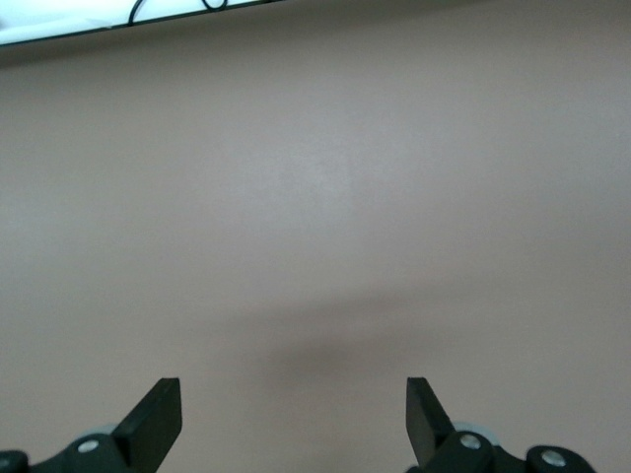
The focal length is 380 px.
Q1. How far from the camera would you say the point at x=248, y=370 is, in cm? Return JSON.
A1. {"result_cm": 60.9}

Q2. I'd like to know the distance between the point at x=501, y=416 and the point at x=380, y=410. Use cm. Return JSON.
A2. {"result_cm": 19.1}

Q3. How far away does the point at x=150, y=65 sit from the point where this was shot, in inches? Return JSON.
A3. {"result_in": 23.0}

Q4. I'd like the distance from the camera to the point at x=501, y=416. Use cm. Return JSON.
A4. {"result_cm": 59.8}

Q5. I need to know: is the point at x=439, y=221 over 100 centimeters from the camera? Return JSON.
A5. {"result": false}

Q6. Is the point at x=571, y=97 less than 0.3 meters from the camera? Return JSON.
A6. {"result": false}

